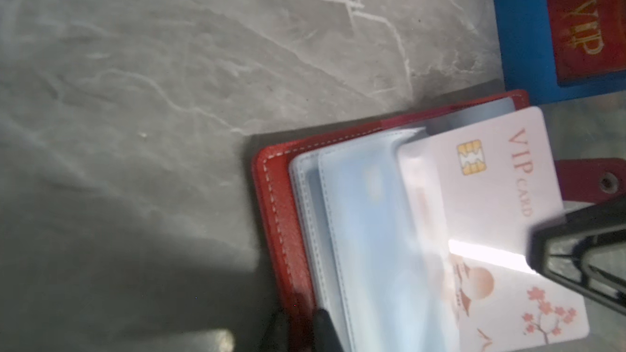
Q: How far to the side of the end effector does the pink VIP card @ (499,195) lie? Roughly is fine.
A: 7 cm right.
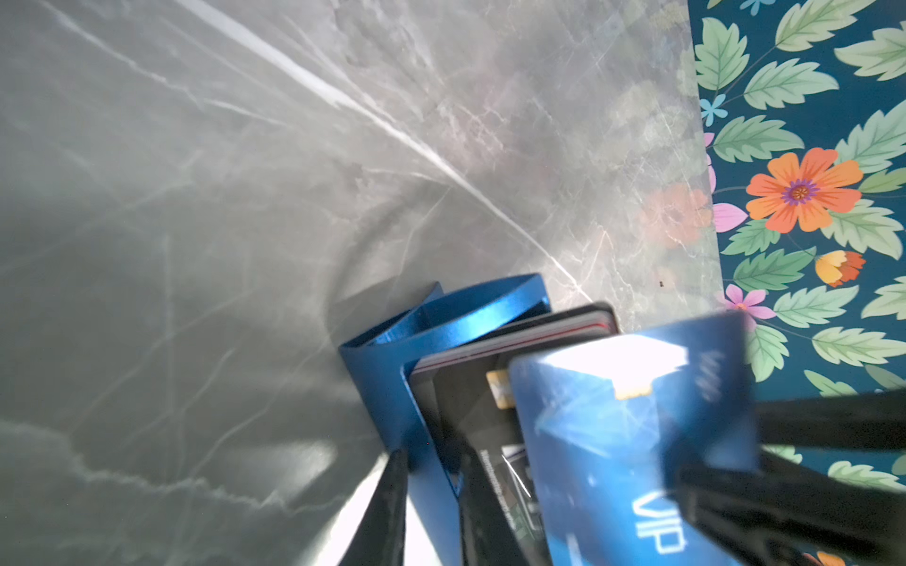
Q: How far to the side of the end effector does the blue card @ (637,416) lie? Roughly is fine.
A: 5 cm right.
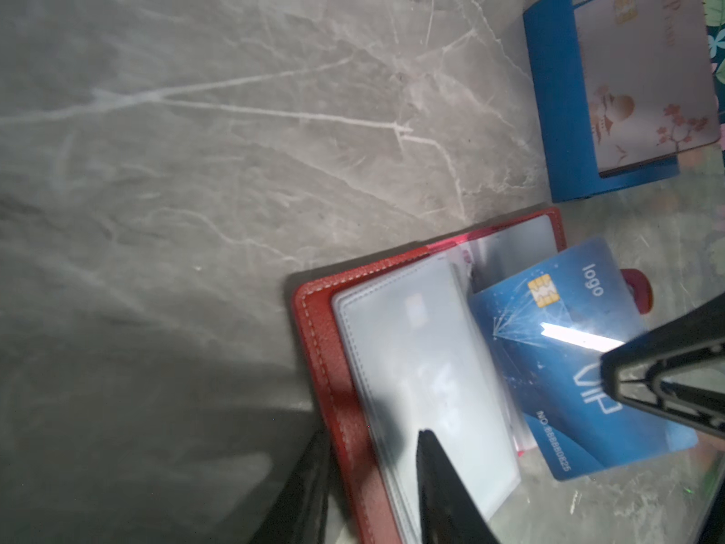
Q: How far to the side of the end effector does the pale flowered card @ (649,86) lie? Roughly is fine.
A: 15 cm right.
